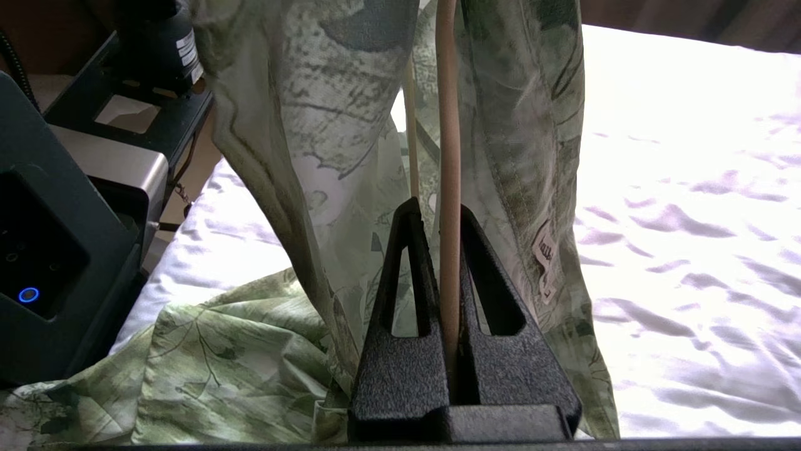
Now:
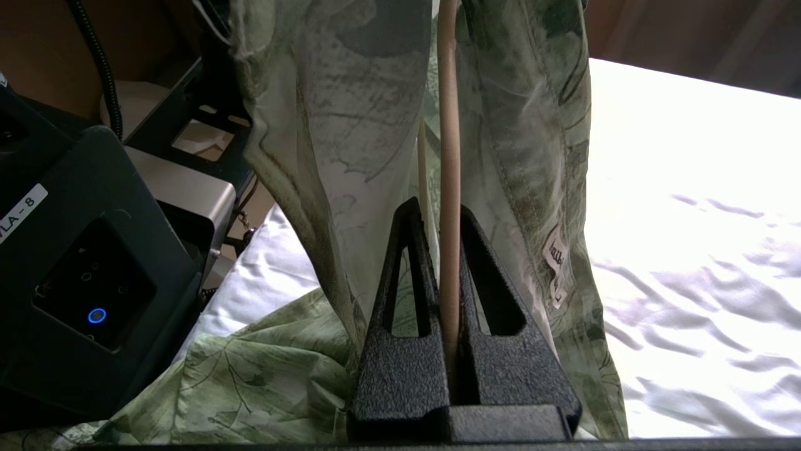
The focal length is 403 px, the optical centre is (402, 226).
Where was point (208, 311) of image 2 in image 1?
[151, 280]
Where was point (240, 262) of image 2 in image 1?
[180, 231]
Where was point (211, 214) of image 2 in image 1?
[144, 185]
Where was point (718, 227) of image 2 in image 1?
[628, 155]
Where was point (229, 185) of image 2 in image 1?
[160, 155]
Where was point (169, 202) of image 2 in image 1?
[95, 174]
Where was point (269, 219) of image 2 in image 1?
[207, 187]
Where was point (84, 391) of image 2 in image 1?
[19, 359]
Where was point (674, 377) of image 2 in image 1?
[594, 286]
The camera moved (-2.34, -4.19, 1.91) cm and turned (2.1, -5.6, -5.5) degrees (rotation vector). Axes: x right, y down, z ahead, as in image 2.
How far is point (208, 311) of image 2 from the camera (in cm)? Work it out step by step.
Match in image 1: (151, 280)
Lens distortion: small
Corrected for the turn = (151, 280) rotated by (-2.1, 5.6, 5.5) degrees = (197, 270)
Parallax in y = 270 - 311 = -41 px
Pixels from centre = 270 - 226 = 44 px
Depth = (focal length * move down - pixels from centre * move ahead) / parallax = (403 * (-4.19) - 44 * 1.91) / (-41) = (-1688.57 - 84.04) / (-41) = -1772.61 / (-41) = 43.2 cm
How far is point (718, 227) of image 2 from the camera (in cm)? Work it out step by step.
Match in image 1: (628, 155)
Lens distortion: small
Corrected for the turn = (628, 155) rotated by (-2.1, 5.6, 5.5) degrees = (687, 191)
Parallax in y = 191 - 227 = -36 px
Pixels from centre = 191 - 226 = -35 px
Depth = (focal length * move down - pixels from centre * move ahead) / parallax = (403 * (-4.19) - (-35) * 1.91) / (-36) = (-1688.57 - (-66.85)) / (-36) = -1621.72 / (-36) = 45.0 cm
